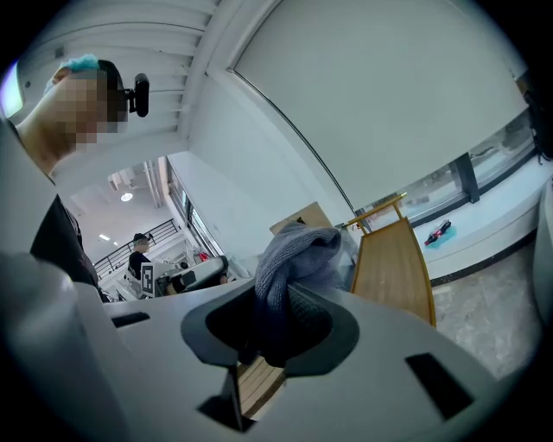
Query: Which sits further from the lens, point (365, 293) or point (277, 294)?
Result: point (365, 293)
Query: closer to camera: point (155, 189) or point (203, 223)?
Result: point (203, 223)
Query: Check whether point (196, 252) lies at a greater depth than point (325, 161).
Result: Yep
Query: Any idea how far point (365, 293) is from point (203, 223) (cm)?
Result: 296.9
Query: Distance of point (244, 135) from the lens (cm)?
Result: 99.4
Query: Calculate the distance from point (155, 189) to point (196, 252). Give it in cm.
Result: 348.4
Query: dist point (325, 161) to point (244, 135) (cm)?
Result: 70.7
